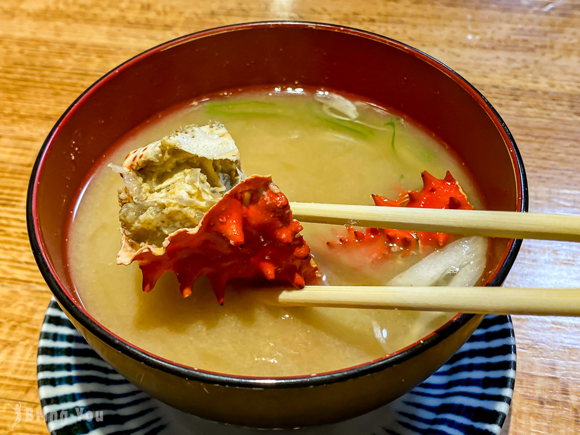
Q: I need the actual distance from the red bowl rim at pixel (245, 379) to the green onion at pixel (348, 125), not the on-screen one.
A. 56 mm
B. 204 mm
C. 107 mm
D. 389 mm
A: C. 107 mm
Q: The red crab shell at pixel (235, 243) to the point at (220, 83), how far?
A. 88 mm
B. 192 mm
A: A. 88 mm
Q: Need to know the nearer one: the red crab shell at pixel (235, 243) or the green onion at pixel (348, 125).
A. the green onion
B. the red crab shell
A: B. the red crab shell
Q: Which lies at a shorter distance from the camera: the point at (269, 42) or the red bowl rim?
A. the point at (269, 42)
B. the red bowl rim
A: B. the red bowl rim
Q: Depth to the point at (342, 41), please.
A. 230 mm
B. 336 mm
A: A. 230 mm
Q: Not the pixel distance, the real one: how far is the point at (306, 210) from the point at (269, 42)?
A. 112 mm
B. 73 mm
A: B. 73 mm
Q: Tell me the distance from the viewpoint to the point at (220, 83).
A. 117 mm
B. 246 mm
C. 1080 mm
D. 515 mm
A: B. 246 mm
